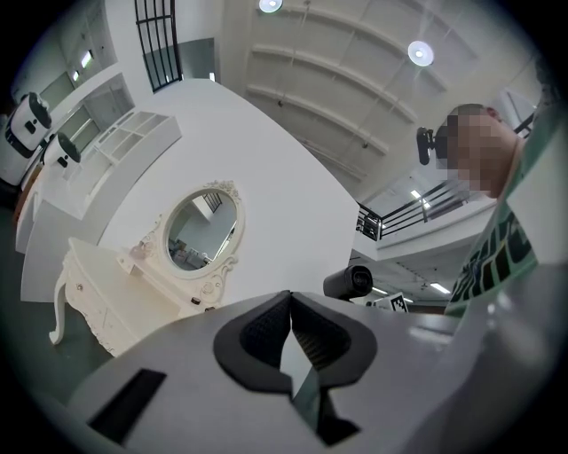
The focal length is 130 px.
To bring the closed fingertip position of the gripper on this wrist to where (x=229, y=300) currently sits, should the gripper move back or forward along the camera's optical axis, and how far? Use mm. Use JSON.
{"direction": "forward", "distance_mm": 572}

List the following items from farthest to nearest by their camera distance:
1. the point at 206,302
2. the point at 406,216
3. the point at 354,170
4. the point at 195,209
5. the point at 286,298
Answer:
the point at 354,170 → the point at 406,216 → the point at 195,209 → the point at 206,302 → the point at 286,298

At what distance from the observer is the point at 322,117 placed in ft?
11.806

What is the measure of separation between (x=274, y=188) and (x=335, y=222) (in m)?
0.552

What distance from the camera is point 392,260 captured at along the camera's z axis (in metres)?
2.341

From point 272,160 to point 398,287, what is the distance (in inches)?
201.64

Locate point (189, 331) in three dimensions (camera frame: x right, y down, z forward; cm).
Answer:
(-5.0, 5.4, 5.0)

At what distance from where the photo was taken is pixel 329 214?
1.044m

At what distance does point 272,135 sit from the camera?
1242 millimetres

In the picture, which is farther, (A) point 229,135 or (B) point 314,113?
(B) point 314,113

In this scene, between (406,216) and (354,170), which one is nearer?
(406,216)

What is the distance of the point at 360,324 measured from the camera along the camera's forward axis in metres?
0.054

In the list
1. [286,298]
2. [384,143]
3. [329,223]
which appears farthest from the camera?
[384,143]

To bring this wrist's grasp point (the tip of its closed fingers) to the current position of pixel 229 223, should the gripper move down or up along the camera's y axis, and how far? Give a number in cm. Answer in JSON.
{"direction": "up", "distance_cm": 7.8}

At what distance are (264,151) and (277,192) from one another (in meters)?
0.477

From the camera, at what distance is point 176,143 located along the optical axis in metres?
0.969

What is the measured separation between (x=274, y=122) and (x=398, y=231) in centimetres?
319.5

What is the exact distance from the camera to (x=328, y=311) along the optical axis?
0.072m

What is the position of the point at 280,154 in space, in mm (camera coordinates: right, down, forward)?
(-46, -668, 1149)

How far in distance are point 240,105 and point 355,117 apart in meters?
3.965

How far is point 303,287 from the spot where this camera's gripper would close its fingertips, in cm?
78.2

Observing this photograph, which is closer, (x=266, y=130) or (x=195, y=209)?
(x=195, y=209)

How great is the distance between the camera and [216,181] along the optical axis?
874 millimetres

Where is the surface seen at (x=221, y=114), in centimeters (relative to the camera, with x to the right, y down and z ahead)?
(-78.0, -135.9, 124.7)

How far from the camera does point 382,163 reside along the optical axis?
3859 mm

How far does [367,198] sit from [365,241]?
202.2cm

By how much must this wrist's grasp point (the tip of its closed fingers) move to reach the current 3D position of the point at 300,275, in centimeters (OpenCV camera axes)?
(8.6, 26.1, 72.1)
